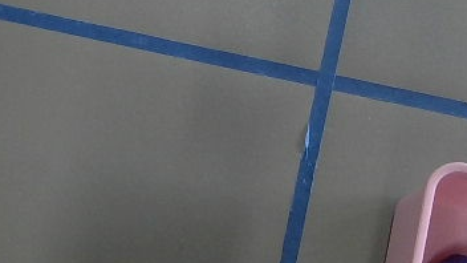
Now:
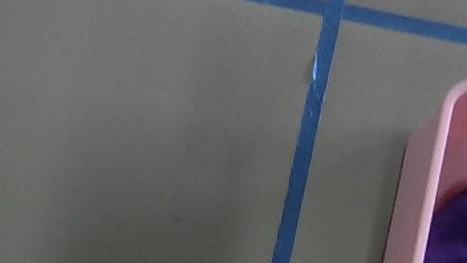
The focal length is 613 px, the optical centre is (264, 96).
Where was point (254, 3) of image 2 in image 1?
[249, 74]
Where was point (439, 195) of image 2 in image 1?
[426, 262]
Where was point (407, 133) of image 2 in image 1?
[395, 200]
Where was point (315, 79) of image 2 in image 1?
[307, 147]
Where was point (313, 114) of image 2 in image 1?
[305, 181]
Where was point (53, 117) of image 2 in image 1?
[56, 182]
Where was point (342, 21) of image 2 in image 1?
[334, 92]
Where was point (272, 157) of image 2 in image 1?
[266, 222]
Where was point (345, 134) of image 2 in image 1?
[336, 201]
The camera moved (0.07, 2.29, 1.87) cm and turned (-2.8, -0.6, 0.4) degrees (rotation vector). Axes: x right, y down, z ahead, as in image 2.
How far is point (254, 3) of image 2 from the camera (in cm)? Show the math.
Same point in image 1: (249, 74)
Lens distortion: small
Corrected for the turn = (249, 74) rotated by (2.8, 0.6, -0.4) degrees = (255, 44)
Disparity in y = 44 - 3 = 41 px
Pixels from centre = 44 - 96 = -52 px
Depth = (focal length * move down - pixels from centre * move ahead) / disparity = (613 * 2.29 - (-52) * 1.87) / 41 = (1403.77 - (-97.24)) / 41 = 1501.01 / 41 = 36.6 cm
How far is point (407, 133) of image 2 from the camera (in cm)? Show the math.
Same point in image 1: (395, 200)
Lens distortion: small
Corrected for the turn = (395, 200) rotated by (2.8, 0.6, -0.4) degrees = (401, 169)
Disparity in y = 169 - 133 = 36 px
Pixels from centre = 169 - 96 = 73 px
Depth = (focal length * move down - pixels from centre * move ahead) / disparity = (613 * 2.29 - 73 * 1.87) / 36 = (1403.77 - 136.51) / 36 = 1267.26 / 36 = 35.2 cm
